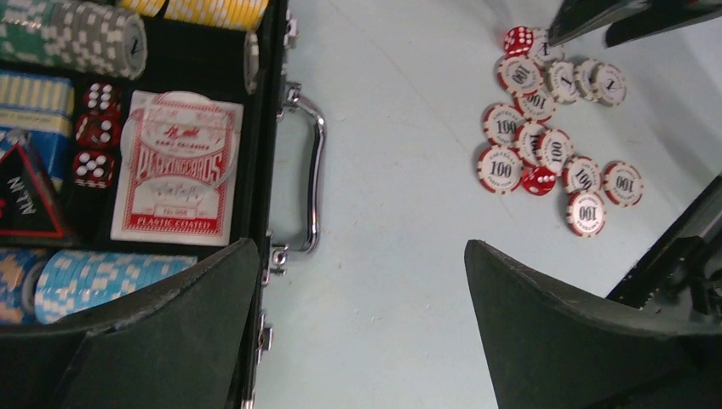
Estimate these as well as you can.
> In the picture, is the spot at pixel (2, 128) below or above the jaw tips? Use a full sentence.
In the picture, the spot at pixel (2, 128) is above the jaw tips.
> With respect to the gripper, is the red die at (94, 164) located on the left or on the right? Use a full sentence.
To grasp the red die at (94, 164), the jaws have to slide left.
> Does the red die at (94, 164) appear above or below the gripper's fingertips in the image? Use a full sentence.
In the image, the red die at (94, 164) is above the gripper's fingertips.
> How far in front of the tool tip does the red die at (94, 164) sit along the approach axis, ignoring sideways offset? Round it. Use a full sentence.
Depth-wise, along the approach, the red die at (94, 164) lies in front of the fingers by 7 cm.
